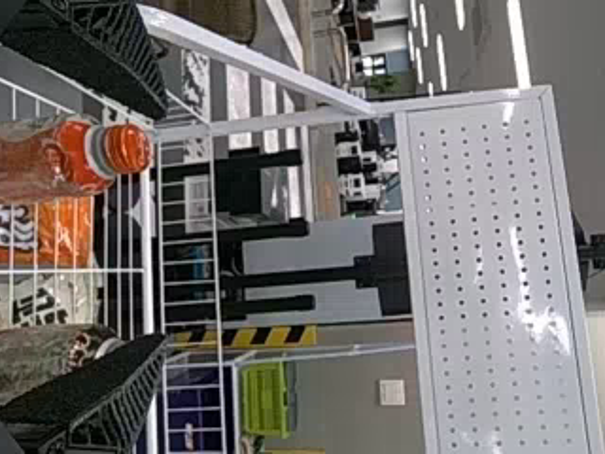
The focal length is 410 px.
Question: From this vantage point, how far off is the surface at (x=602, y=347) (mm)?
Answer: ~1812 millimeters

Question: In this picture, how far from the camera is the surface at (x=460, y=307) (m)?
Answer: ~0.465 meters

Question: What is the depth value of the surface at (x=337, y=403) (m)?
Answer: ~2.056 meters

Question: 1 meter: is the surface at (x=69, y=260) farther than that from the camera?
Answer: no

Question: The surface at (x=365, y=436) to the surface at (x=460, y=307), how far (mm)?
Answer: ~1812 millimeters

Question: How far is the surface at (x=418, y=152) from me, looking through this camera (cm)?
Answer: ~49.3 centimeters

